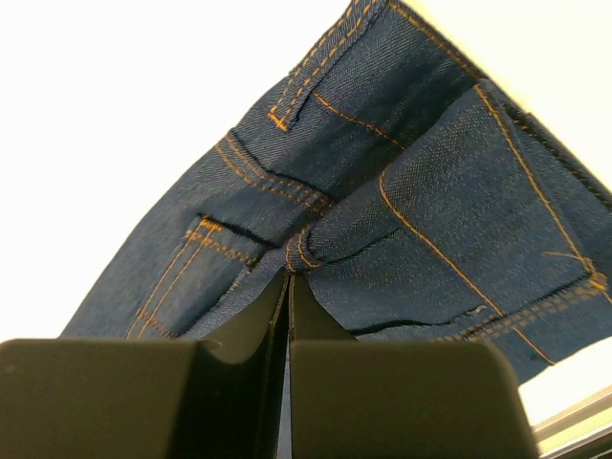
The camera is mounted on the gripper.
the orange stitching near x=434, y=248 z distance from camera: 0.158m.
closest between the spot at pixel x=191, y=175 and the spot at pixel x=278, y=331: The spot at pixel x=278, y=331.
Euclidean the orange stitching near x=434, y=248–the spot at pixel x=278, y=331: 0.095m.
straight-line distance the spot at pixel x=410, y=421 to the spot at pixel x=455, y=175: 0.130m.
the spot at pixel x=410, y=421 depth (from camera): 0.029m.
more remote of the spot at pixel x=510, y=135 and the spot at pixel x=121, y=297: The spot at pixel x=121, y=297.
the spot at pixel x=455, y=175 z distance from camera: 0.144m.
